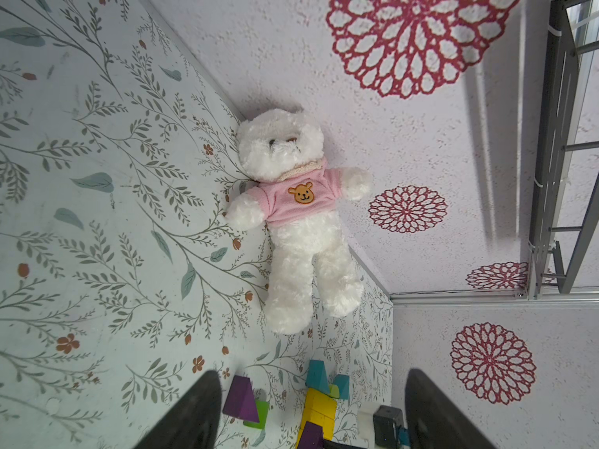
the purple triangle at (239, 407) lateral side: left
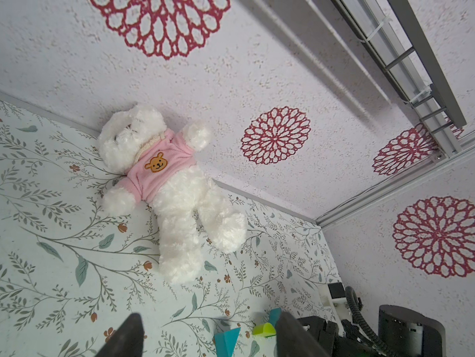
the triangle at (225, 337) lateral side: right
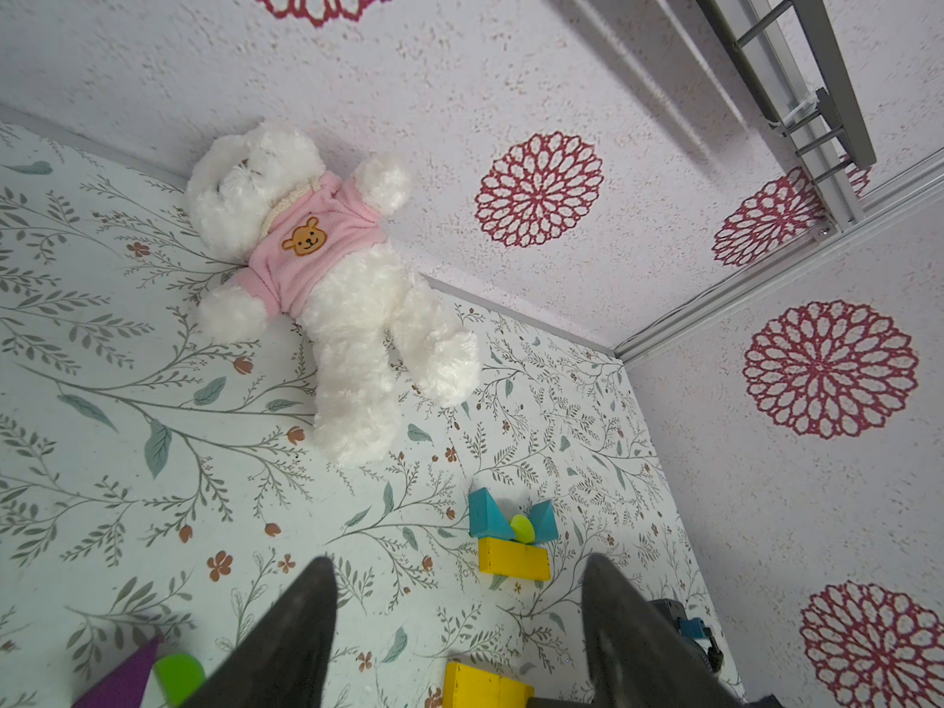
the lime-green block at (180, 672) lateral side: left
